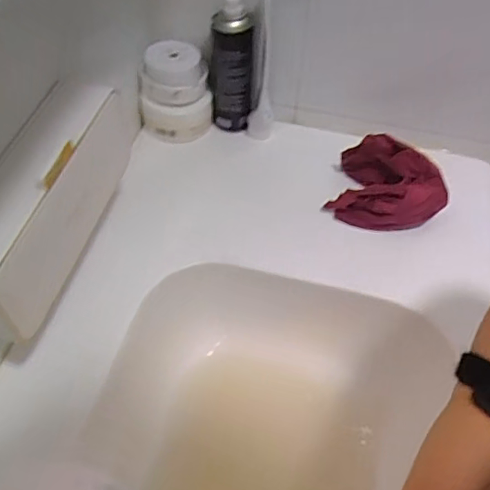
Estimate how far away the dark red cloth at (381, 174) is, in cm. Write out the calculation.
Edges: (323, 205), (446, 204)
True size ≈ 14.6 cm
Size in pixels = sqrt((446 - 323)^2 + (205 - 204)^2) = 123 px
Focal length ≈ 520 px
Depth = focal length * true size / size in pixels = 520 * 14.6 / 123 = 61.7 cm
